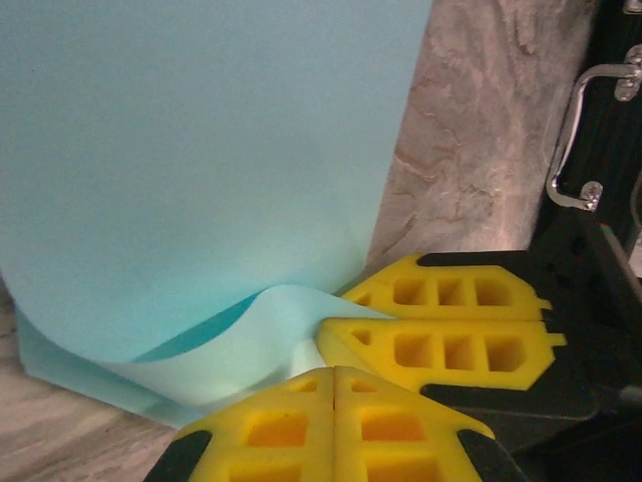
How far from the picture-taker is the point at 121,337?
77 mm

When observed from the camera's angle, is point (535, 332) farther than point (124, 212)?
Yes

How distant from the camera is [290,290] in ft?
0.357

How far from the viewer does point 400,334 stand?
0.111m

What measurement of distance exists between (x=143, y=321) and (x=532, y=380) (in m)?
0.092

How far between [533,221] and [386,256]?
0.780ft

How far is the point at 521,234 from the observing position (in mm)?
310

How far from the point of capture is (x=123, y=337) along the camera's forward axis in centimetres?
7.7

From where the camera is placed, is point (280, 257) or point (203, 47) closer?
point (203, 47)

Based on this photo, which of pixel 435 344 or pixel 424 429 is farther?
pixel 435 344

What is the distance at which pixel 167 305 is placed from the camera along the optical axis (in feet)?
0.270

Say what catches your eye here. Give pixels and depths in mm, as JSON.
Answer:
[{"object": "sheet", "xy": [201, 151], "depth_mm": 77}, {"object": "metal handle", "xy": [569, 140], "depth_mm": 302}]

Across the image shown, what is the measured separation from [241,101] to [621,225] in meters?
0.323

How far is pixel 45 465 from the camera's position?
0.073 metres

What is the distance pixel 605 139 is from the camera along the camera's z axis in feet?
0.946

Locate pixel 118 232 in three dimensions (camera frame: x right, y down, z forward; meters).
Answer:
(-0.037, -0.002, 0.070)

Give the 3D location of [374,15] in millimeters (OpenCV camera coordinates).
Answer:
(13, -60, 103)

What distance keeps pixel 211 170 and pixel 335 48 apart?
0.045 m
